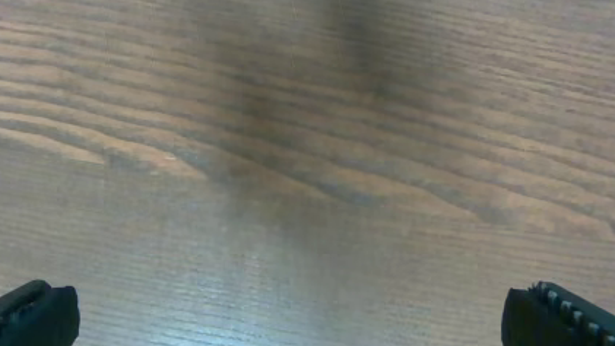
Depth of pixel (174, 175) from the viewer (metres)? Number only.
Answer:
0.279
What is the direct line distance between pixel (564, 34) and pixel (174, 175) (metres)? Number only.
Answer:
0.267
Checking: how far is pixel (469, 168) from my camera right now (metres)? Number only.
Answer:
0.291
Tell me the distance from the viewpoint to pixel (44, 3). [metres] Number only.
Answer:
0.295
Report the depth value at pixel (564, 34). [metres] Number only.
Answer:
0.311
